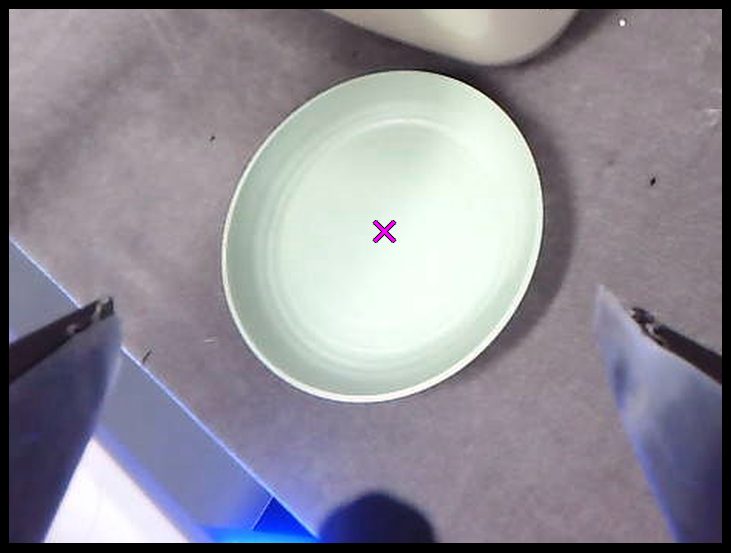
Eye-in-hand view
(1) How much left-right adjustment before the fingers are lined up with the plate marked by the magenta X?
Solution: 1.2 centimetres right
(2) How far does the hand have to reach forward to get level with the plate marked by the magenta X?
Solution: 26.1 centimetres
